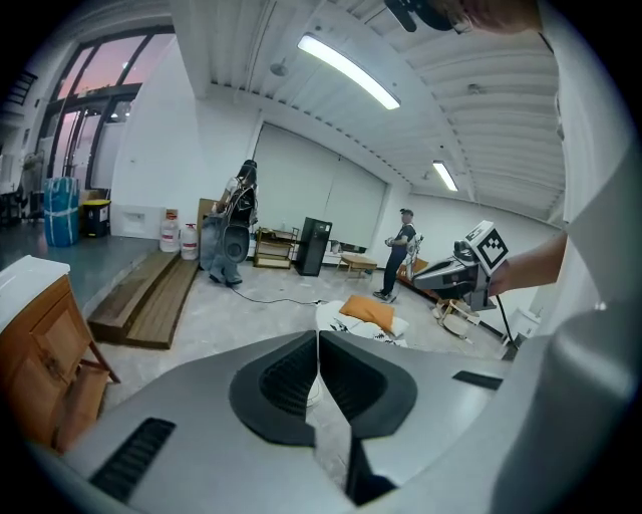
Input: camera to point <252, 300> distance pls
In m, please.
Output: 1.680 m
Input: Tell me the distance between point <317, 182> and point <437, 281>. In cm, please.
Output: 326.6 cm
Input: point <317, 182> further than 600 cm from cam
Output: no
